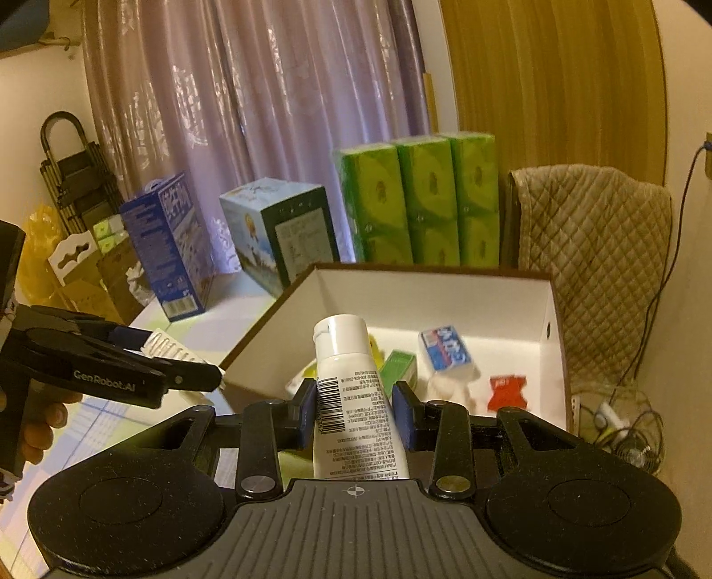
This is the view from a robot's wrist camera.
**Would the point at (x=637, y=236) be more than 39 inches from the camera in this shot? Answer yes or no.**
No

**What's the distance to the point at (x=289, y=440) from the camera position? I need it in inches.**
Roughly 3.7 inches from the viewpoint.

**Camera distance of the point at (x=413, y=153)? I need it in inches.**
It's about 17.4 inches away.

**Which is nearer in depth, the point at (x=235, y=280) or the point at (x=378, y=326)?**
Pretty sure it's the point at (x=378, y=326).

**Compared with the point at (x=218, y=60), is the point at (x=505, y=394) closer to the camera? Answer yes or no.**
Yes

**Could you work out the distance between the point at (x=235, y=280) and the point at (x=637, y=236)? I need it in inches.**
roughly 36.5 inches

**How far do you reckon the point at (x=378, y=326) is from the point at (x=289, y=440)? I need it in inches.**
Straight line: 17.1 inches.

